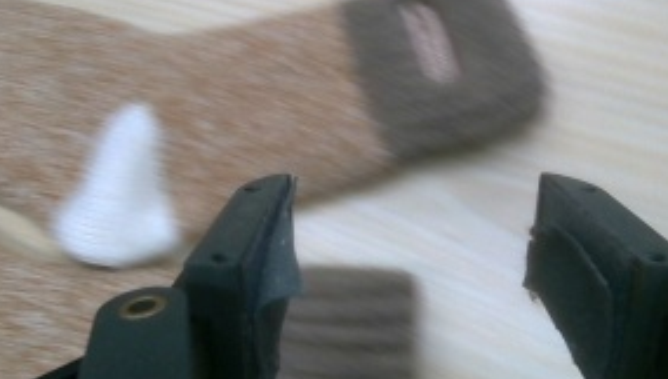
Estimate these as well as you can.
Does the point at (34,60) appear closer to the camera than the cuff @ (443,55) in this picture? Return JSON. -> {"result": false}
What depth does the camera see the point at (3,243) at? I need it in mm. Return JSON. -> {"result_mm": 206}
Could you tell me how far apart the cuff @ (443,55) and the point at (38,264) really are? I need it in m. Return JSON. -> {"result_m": 0.176}
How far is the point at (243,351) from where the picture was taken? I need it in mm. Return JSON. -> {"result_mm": 73}
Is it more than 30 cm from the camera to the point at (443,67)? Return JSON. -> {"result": false}
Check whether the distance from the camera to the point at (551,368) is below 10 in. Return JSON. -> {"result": true}
